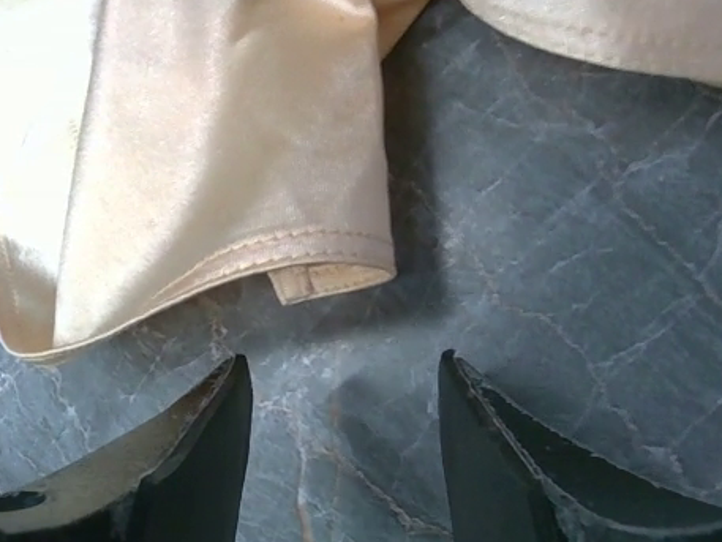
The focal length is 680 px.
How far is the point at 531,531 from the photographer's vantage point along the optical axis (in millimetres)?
69

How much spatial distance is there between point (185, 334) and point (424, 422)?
0.240 feet

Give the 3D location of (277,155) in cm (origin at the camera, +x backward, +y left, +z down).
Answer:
(-15.6, 1.9, -2.6)

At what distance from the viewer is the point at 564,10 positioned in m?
0.143

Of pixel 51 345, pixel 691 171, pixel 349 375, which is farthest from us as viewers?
pixel 51 345

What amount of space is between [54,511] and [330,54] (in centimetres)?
12.1

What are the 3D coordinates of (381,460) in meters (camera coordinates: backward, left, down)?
(-0.166, -0.005, 0.046)

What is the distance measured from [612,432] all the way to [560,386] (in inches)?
0.57

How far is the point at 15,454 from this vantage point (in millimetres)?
208

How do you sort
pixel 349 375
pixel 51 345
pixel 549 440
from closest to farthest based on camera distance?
pixel 549 440 < pixel 349 375 < pixel 51 345

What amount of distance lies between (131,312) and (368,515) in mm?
76

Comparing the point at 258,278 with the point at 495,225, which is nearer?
the point at 495,225

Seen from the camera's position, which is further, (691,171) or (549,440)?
(691,171)

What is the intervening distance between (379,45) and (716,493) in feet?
0.424

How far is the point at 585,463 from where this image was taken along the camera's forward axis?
0.087 meters

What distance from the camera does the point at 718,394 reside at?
5.59 inches

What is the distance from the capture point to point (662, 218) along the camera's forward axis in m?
0.152

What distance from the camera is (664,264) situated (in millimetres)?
150

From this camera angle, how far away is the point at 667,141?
15.4 centimetres

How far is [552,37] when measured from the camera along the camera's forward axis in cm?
14.6

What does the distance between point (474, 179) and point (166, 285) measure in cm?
7.9

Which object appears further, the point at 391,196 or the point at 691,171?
the point at 391,196

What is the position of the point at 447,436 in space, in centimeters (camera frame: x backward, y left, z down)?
(-12.7, -1.6, 3.1)
